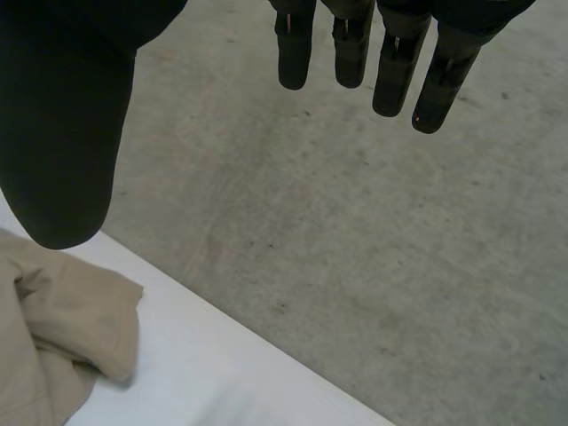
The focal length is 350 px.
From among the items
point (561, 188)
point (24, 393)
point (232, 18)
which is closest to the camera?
point (24, 393)

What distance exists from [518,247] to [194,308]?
58.3cm

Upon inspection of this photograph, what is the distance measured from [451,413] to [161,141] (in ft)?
2.486

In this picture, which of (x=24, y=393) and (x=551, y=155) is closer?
(x=24, y=393)

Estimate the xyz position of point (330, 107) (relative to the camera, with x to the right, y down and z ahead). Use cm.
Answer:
(9.3, -19.1, 65.2)

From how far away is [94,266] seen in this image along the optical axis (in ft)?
1.804

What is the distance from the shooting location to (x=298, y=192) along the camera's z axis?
2.196 feet

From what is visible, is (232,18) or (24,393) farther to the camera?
(232,18)

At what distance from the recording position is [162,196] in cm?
74.0

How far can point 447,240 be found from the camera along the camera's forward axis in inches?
23.85

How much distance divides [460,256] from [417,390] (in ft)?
0.827

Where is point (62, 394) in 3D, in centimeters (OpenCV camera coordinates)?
(-21.6, 18.3, 34.3)

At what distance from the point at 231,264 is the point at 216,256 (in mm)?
37

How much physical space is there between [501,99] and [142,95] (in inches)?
27.20

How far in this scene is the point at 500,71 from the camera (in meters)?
0.573

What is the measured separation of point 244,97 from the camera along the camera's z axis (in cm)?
69.4

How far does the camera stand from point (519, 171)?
575 mm

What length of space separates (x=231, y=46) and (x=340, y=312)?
1.848ft

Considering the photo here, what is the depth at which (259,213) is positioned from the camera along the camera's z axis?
0.689 m

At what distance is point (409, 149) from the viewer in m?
0.619

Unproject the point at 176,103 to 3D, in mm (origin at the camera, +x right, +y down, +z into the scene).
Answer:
(-219, -224, 730)

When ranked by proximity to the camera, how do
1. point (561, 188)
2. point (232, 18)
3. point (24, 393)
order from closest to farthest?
point (24, 393), point (561, 188), point (232, 18)
